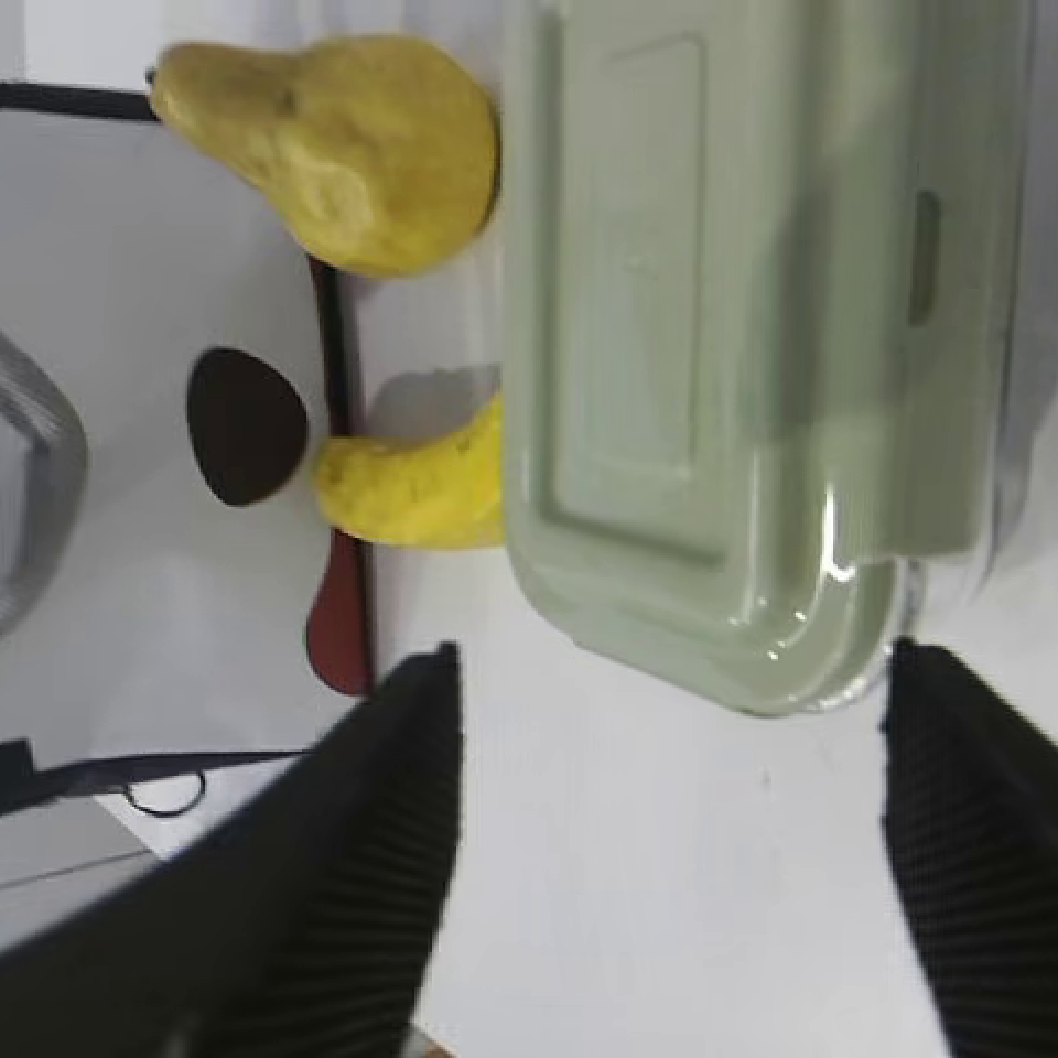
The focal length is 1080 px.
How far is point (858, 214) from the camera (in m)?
0.15
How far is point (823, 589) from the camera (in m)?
0.16
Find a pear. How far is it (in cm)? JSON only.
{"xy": [366, 133], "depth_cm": 29.2}
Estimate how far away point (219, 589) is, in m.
0.36
